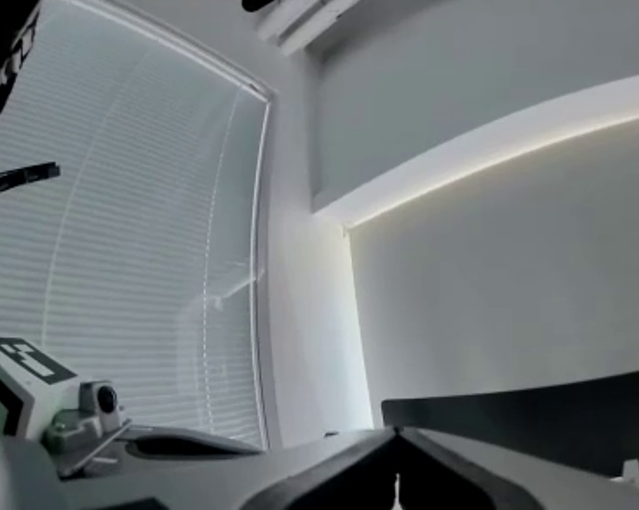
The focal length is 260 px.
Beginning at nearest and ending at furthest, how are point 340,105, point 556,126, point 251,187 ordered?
point 556,126, point 251,187, point 340,105

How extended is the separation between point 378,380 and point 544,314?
2.052 feet

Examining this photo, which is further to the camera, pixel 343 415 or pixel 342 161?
pixel 342 161

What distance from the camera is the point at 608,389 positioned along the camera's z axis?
0.266m

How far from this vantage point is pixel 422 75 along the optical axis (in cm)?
89.4

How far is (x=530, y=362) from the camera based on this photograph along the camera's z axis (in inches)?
20.49

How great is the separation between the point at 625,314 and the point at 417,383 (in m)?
0.680

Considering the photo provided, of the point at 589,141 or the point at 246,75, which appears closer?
the point at 589,141

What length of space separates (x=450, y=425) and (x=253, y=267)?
0.756 m

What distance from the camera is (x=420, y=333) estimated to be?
0.804m

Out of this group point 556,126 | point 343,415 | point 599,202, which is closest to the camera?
point 599,202

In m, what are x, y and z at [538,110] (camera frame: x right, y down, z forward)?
(0.580, -0.448, 0.539)

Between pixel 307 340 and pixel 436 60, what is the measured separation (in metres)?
1.174

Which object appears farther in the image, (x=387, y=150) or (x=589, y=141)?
(x=387, y=150)

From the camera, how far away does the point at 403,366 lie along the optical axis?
2.710 ft

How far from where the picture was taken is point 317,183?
3.866 feet

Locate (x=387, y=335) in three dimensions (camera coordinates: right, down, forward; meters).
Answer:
(0.239, 0.292, 0.903)

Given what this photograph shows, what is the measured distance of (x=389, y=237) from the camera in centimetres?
99.6

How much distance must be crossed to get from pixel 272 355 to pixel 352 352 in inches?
13.12

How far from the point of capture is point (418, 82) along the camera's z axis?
0.896 meters

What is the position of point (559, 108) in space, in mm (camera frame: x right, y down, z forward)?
(637, -461, 508)

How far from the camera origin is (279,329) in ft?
2.786

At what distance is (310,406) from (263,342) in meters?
0.268
